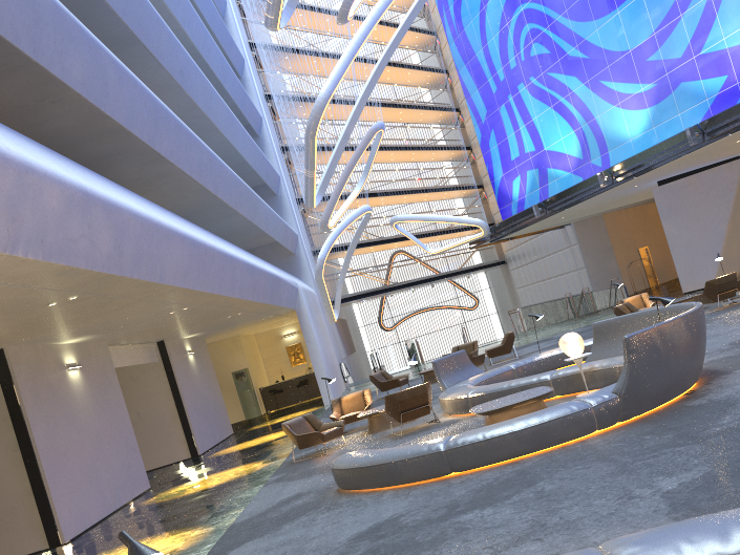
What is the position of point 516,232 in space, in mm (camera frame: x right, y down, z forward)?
(6314, -1929, 39895)

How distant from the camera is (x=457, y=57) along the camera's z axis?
41.5 metres

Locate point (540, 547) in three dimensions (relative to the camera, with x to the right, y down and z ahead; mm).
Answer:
(1243, 1971, 6688)

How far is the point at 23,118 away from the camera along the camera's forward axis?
1498 centimetres

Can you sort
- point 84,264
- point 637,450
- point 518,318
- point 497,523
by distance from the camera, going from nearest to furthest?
point 497,523 < point 637,450 < point 84,264 < point 518,318

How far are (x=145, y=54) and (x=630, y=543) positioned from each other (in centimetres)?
1838

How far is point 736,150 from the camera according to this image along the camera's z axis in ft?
98.5

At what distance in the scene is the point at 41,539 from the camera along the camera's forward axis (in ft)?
50.8

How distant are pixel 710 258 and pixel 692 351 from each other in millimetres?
22281

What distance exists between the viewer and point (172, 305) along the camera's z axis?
17.5 metres

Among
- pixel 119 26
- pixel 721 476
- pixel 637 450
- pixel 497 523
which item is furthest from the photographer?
pixel 119 26

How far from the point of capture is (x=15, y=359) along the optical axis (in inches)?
624

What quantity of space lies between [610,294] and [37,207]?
35631 millimetres

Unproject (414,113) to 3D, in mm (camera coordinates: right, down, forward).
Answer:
(2711, -9987, 57323)

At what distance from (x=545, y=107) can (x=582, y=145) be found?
2.60 m

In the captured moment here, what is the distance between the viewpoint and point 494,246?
2348 inches

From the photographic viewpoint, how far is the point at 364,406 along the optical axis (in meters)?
19.9

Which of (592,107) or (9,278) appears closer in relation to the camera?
(9,278)

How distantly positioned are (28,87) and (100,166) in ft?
17.8

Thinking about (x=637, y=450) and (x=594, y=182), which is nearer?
(x=637, y=450)

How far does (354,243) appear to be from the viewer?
35.5 meters

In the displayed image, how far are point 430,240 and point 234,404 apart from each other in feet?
69.6

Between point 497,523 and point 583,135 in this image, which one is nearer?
point 497,523
